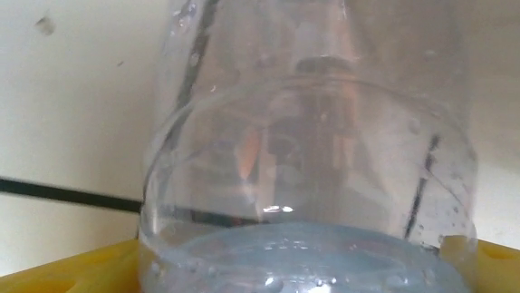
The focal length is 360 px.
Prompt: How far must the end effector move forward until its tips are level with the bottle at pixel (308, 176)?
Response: 1.2 in.

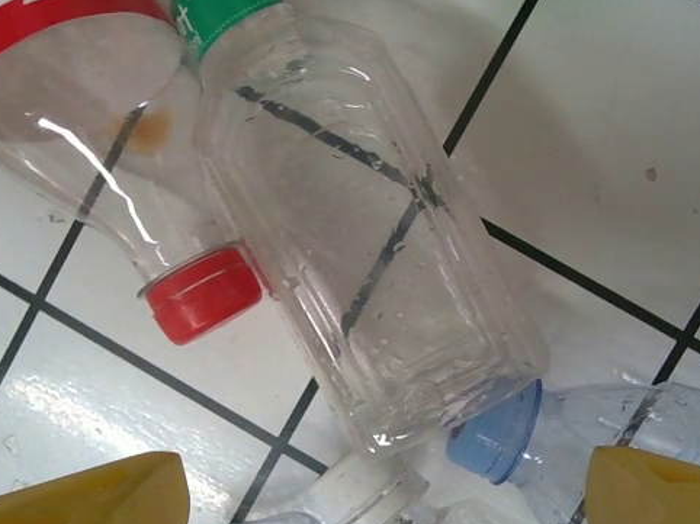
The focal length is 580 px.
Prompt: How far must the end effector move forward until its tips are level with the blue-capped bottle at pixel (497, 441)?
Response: 1.8 in.

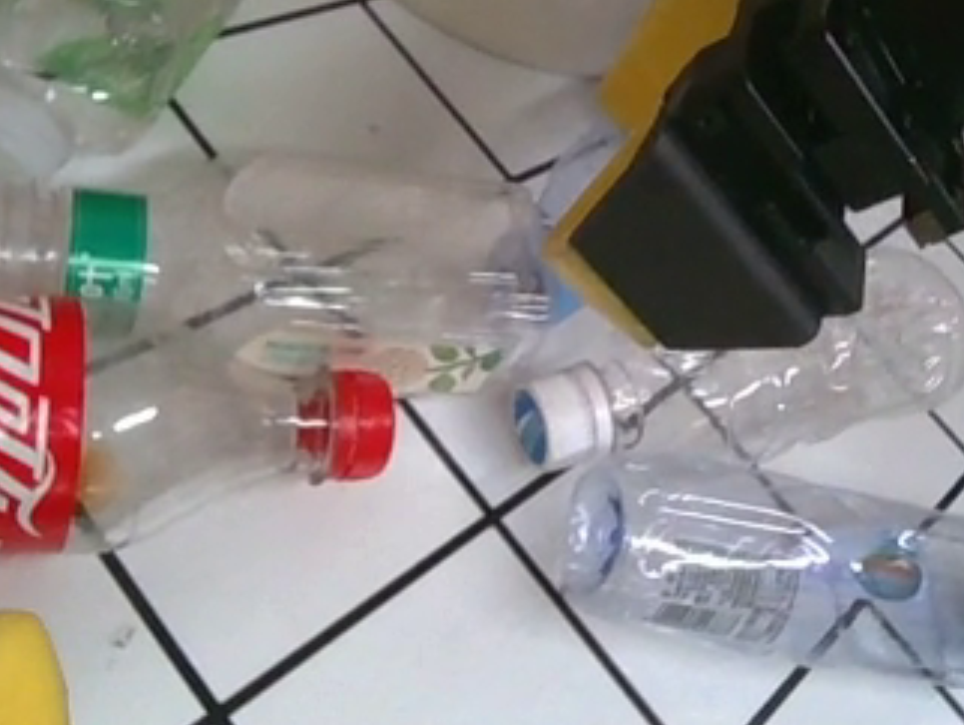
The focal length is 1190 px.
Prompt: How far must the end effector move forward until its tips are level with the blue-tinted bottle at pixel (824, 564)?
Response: 8.1 in.

